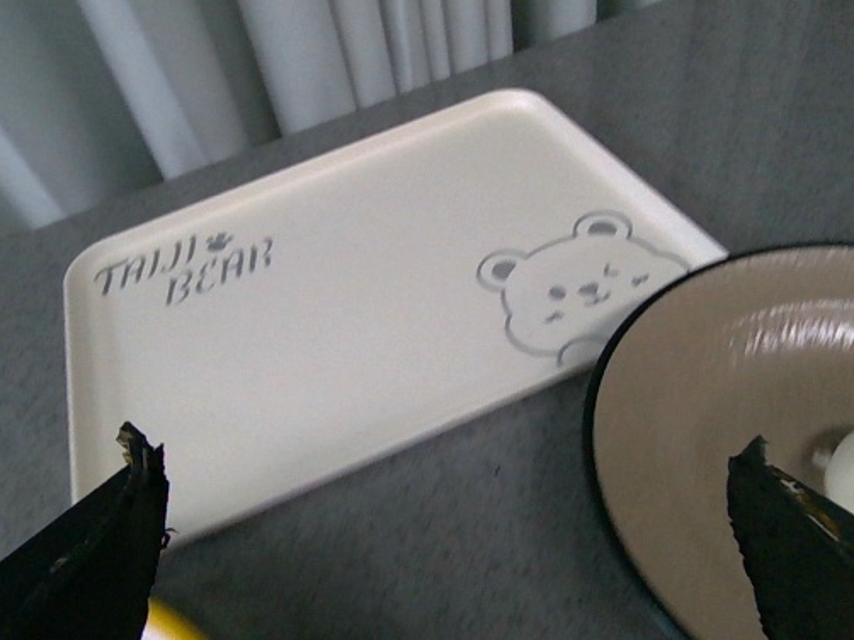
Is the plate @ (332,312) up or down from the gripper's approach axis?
down
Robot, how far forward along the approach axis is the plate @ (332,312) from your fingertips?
about 11.9 inches
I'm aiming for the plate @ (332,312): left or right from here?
left
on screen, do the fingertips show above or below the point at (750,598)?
above
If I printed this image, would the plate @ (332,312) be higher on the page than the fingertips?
yes
